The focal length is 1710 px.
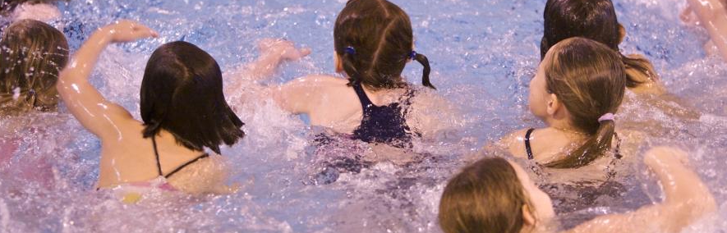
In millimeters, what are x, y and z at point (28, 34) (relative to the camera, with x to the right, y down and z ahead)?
(-1349, -329, 6874)

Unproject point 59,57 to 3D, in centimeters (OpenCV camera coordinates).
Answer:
(-123, -24, 688)

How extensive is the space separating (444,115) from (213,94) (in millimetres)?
1843

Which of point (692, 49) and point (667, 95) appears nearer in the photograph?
point (667, 95)

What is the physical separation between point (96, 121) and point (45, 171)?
69 cm

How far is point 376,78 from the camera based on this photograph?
6581mm

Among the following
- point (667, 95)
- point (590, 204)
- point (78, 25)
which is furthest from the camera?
point (78, 25)

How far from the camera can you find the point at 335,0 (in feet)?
37.1

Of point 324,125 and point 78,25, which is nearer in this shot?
point 324,125

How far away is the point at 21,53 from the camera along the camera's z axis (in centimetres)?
682

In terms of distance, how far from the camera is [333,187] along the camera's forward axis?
20.7 feet

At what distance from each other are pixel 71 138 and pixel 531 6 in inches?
185

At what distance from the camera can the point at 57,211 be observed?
588cm

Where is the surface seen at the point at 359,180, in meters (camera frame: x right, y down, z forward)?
(-0.02, 0.24, 6.34)

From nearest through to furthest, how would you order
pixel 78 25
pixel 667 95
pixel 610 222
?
pixel 610 222 < pixel 667 95 < pixel 78 25

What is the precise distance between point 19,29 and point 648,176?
2.94 m

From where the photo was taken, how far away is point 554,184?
19.4 feet

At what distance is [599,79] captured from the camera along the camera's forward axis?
5581mm

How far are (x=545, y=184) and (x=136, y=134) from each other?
55.7 inches

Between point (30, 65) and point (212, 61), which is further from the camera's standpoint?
point (30, 65)

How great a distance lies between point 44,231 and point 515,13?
5.72 meters

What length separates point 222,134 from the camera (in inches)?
232

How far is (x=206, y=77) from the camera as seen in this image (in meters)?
5.61
